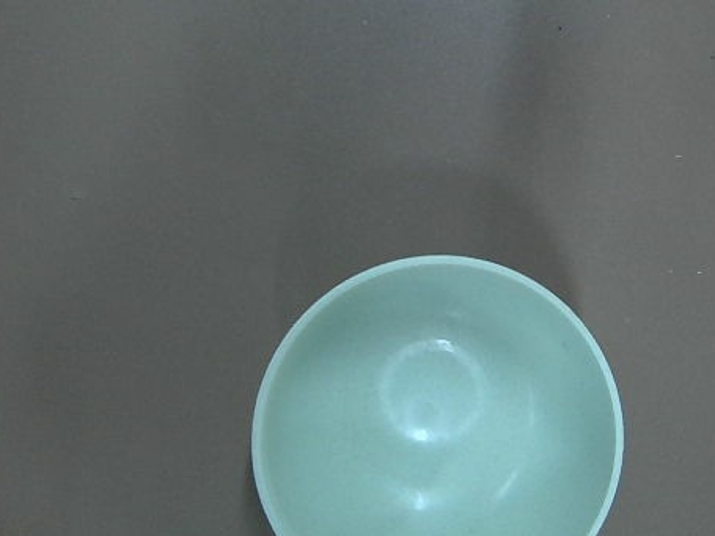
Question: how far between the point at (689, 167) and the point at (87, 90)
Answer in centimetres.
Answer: 26.5 centimeters

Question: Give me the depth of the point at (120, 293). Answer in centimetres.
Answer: 32.3 centimeters

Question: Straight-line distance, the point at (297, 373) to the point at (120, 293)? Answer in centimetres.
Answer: 9.4 centimeters

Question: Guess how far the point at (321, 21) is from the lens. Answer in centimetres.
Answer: 31.2 centimeters

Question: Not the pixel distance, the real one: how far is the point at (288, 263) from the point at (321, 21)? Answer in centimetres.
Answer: 10.6 centimeters

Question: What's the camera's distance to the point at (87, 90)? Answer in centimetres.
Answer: 31.7 centimeters

